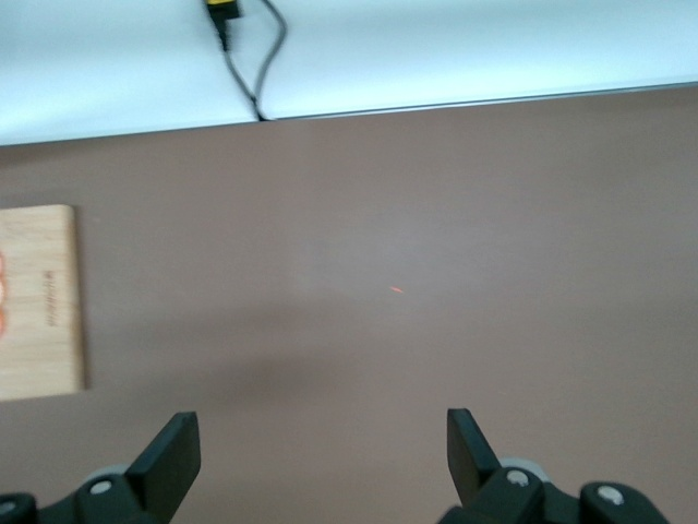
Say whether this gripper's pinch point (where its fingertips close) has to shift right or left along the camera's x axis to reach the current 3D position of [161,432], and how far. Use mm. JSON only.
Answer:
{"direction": "left", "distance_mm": 49}

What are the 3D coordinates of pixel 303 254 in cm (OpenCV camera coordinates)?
(-6.3, -1.2, 55.6)

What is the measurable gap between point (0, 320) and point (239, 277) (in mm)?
300

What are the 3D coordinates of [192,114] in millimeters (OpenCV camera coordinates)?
(-212, -199, 558)

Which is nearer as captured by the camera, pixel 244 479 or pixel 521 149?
pixel 244 479

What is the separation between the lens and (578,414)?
1.818ft

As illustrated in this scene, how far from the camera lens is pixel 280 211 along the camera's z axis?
0.558 metres

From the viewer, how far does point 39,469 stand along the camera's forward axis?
1.740ft

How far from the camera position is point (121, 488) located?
103mm

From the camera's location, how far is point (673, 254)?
0.570 meters

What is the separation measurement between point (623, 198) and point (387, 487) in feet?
1.639

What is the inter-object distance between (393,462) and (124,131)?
56.2 centimetres

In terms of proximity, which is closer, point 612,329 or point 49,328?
point 49,328

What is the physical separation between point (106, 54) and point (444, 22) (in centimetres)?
45.9

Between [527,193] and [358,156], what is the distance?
234 millimetres

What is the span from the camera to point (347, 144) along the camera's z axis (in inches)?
22.26

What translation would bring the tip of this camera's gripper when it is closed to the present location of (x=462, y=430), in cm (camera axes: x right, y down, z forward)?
(4.5, -0.8, -3.4)

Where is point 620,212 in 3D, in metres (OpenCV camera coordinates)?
(0.366, -0.070, 0.571)

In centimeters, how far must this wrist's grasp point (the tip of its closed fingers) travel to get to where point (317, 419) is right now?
40.8

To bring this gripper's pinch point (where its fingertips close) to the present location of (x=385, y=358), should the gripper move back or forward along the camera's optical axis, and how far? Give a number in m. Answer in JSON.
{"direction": "forward", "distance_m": 0.388}

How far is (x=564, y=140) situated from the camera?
0.575 metres

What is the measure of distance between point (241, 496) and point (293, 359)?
0.609 feet

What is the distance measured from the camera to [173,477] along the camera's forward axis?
5.01 inches

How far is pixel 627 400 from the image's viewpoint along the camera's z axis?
1.827 feet
